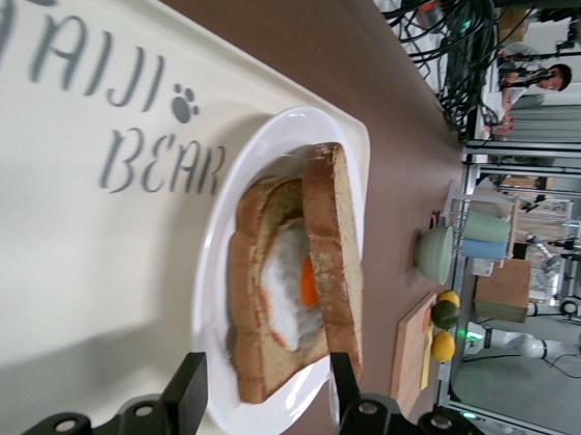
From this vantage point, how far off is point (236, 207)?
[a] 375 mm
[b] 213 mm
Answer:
[b] 213 mm
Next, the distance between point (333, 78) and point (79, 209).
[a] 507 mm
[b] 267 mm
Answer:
[b] 267 mm
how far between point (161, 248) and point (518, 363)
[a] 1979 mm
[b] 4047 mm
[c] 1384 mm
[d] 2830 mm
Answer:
[d] 2830 mm
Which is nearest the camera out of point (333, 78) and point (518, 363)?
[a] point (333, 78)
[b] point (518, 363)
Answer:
[a] point (333, 78)
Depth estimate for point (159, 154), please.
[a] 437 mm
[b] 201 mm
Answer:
[b] 201 mm
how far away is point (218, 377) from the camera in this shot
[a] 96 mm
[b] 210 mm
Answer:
[b] 210 mm
